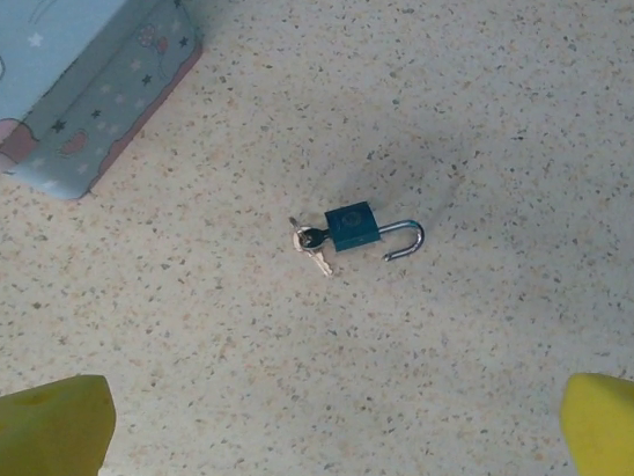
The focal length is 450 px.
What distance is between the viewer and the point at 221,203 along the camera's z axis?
0.832ft

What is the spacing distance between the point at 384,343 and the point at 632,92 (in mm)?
209

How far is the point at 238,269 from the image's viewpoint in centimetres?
24.7

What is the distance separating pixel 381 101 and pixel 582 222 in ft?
0.435

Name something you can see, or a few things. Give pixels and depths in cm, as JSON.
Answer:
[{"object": "table", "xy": [536, 86], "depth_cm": 26.2}, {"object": "tin", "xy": [61, 74], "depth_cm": 18.7}, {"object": "padlock", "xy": [352, 228], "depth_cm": 23.5}]

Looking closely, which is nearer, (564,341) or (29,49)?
(29,49)

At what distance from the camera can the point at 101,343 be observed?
0.792ft

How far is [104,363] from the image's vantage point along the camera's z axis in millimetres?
240

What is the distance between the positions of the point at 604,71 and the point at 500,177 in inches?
3.77

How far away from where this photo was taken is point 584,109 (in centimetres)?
25.9

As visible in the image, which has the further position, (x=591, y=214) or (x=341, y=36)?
(x=341, y=36)

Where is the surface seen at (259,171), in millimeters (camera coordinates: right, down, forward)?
(-32, -37, 256)

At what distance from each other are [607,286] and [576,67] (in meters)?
0.131

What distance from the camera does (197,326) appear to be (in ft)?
0.794

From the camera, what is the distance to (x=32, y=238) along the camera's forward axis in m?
0.253

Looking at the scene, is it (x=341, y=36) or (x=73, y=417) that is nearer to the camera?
(x=73, y=417)

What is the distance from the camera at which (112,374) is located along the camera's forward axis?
9.39 inches

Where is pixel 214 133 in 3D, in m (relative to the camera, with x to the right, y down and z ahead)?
(-0.059, -0.060, 0.261)
